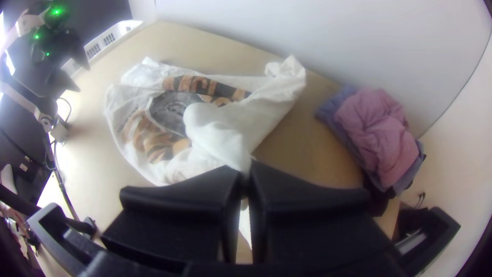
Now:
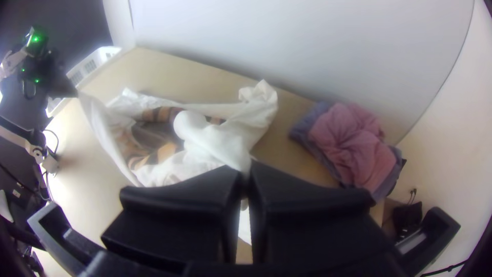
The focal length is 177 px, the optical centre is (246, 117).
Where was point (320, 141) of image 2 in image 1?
[347, 123]
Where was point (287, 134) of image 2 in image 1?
[313, 113]
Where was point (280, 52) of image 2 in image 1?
[307, 32]
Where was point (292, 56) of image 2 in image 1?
[319, 37]
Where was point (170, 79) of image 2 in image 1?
[193, 50]
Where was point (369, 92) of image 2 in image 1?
[393, 83]
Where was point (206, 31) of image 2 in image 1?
[232, 7]
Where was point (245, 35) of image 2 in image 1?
[272, 13]
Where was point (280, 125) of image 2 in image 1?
[305, 103]
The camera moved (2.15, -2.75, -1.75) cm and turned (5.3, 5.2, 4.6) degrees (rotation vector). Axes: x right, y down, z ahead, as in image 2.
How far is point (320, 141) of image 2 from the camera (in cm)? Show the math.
In image 1: (347, 123)
Lens distortion: too large to triangulate
Depth by eye ≈ 38.1 cm
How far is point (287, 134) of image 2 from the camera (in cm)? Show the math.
In image 1: (313, 113)
Lens distortion: small
Without the rotation = (313, 113) rotated by (-5.3, -5.2, -4.6) degrees = (295, 125)
Shift in y = 125 - 134 = -9 px, too small to triangulate
Depth by eye ≈ 46.2 cm
